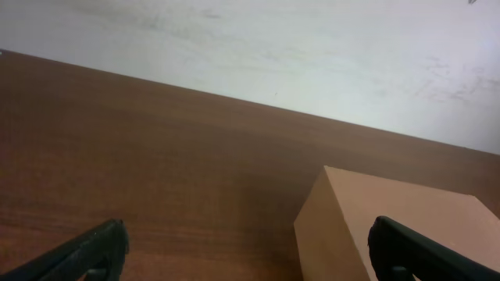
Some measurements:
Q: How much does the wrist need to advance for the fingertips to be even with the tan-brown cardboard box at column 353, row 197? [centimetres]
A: 12.3
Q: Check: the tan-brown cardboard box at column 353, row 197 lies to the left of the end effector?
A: No.
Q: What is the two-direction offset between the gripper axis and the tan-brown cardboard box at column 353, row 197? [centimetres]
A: 9.9 right and 8.4 down
